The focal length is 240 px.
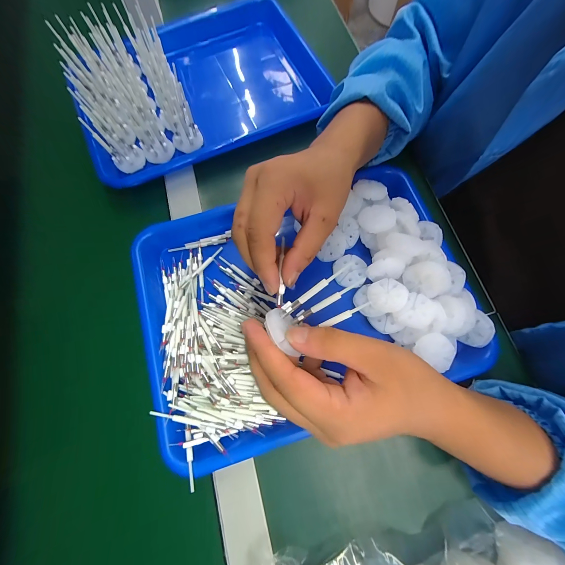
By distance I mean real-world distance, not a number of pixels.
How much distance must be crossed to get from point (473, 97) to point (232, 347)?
0.341m

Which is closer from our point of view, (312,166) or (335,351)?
(335,351)

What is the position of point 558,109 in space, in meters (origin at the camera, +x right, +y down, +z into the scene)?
(0.204, -0.128, 0.181)

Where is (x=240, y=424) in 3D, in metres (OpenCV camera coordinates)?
(-0.037, 0.126, 0.217)

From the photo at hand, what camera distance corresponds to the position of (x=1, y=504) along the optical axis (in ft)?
1.182

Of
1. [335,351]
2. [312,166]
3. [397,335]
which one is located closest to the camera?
[335,351]

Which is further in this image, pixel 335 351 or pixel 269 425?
pixel 269 425

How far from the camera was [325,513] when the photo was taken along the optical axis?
22.4 centimetres

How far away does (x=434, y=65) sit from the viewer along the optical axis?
263mm

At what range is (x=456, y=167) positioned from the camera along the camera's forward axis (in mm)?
285

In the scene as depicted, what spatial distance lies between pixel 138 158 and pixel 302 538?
0.449m

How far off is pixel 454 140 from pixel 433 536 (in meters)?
0.396

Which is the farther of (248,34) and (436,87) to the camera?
(248,34)

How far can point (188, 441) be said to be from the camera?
0.706 feet

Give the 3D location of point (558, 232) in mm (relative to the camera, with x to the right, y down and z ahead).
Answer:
(247, -45, 219)

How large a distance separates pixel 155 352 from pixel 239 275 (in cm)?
11.4

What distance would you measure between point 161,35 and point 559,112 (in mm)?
490

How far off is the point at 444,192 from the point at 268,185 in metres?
0.257

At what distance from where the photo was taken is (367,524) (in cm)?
22.1

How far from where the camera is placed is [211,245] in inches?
11.55

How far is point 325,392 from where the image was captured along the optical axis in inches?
5.86

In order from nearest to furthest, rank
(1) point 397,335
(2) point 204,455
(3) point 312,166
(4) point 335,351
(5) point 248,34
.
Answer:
1. (4) point 335,351
2. (3) point 312,166
3. (2) point 204,455
4. (1) point 397,335
5. (5) point 248,34

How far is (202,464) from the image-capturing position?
210mm
